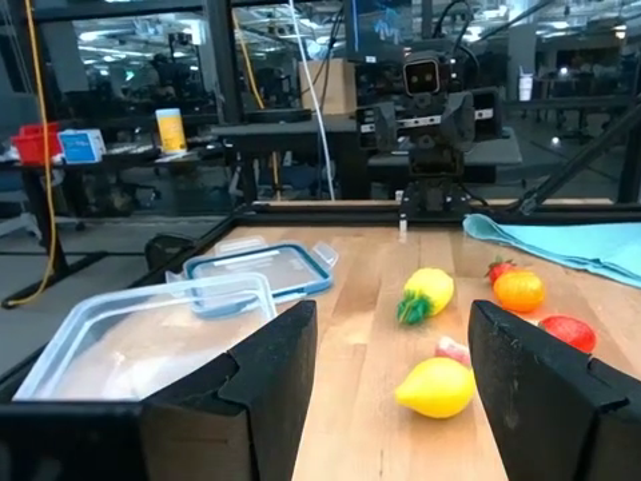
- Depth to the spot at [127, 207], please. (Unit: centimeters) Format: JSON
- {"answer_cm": 397.0}
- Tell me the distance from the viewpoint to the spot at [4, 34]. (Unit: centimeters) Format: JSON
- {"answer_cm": 345.8}
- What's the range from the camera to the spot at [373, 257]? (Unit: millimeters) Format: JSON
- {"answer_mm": 631}
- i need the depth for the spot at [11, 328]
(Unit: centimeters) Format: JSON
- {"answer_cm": 229.2}
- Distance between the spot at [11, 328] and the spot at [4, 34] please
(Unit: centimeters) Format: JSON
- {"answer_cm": 245.1}
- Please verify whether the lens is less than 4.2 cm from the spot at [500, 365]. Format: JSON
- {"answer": false}
